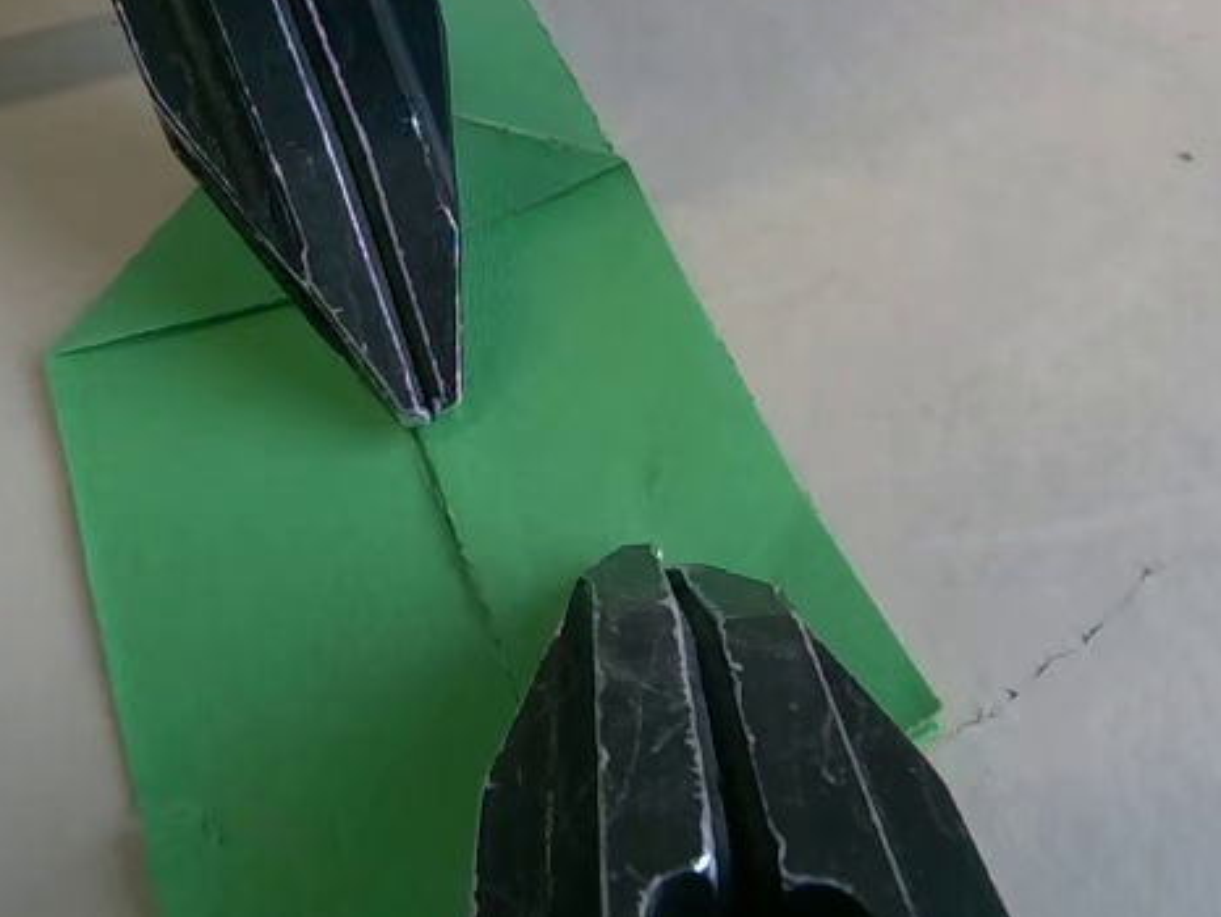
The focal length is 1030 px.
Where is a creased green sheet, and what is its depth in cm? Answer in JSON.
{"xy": [328, 588], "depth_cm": 10.7}
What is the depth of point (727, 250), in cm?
12.7
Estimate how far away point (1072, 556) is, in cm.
11.0
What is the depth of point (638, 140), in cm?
13.5
